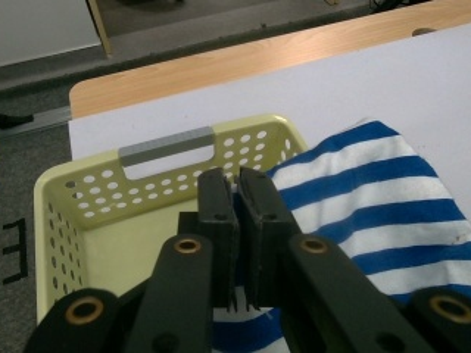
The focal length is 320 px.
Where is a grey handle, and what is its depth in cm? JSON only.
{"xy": [137, 153], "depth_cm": 25.5}
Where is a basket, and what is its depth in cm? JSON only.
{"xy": [106, 211], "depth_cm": 29.6}
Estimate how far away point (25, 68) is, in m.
1.33
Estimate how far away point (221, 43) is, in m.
1.45
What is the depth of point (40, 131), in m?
1.19
